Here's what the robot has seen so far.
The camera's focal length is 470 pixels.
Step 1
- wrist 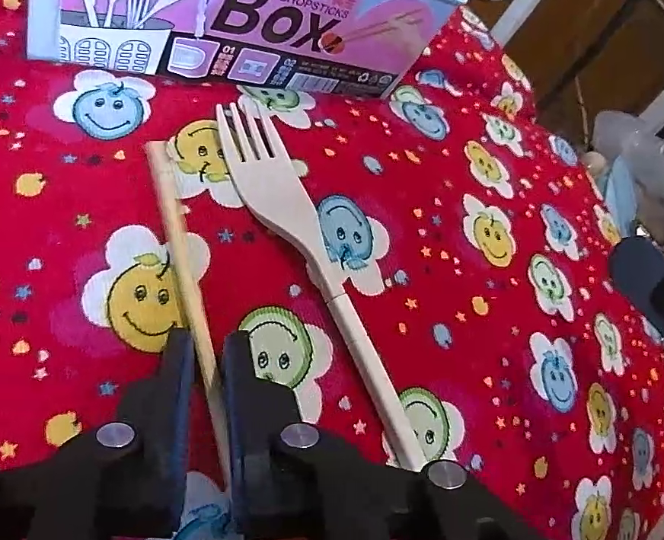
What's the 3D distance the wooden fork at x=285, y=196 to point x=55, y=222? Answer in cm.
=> They're about 7.6 centimetres apart.
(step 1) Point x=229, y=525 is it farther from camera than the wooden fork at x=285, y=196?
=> No
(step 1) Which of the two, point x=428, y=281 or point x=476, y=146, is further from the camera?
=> I think point x=476, y=146.
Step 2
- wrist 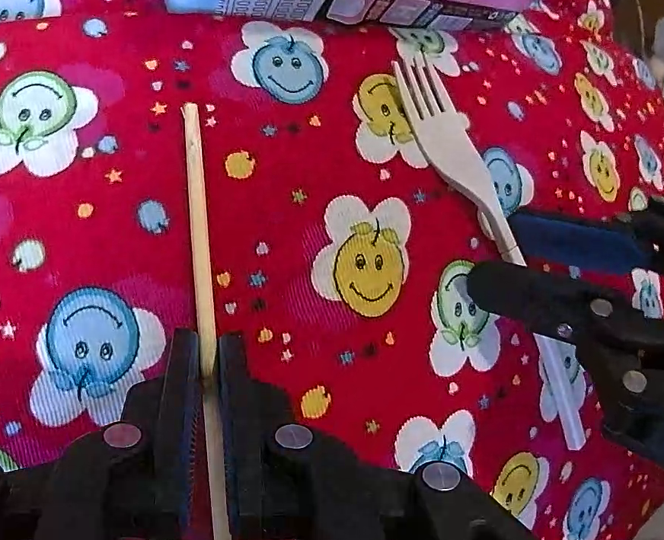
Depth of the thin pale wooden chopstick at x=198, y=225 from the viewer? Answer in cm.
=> I'd say 12.6 centimetres.
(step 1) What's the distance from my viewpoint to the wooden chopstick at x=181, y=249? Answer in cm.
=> 13.3 centimetres from the camera.
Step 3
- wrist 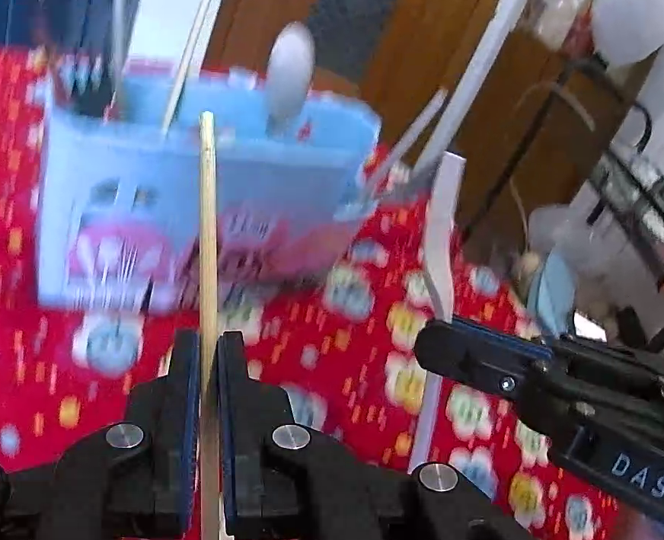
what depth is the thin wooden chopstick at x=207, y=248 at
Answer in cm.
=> I'd estimate 13.2 centimetres.
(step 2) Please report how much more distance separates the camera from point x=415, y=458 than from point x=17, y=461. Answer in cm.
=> Approximately 4.4 centimetres.
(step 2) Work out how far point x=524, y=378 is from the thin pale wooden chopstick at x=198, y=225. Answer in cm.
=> 12.9 centimetres
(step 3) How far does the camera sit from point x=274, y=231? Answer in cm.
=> It's about 24.3 centimetres away.
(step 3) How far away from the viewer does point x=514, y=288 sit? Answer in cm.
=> The depth is 60.2 centimetres.
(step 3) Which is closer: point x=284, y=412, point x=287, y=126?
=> Looks like point x=284, y=412.
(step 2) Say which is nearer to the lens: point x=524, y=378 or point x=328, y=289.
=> Closer: point x=328, y=289
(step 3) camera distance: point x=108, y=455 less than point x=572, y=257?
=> Yes
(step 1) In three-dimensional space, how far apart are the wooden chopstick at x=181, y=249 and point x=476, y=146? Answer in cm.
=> roughly 18.8 centimetres
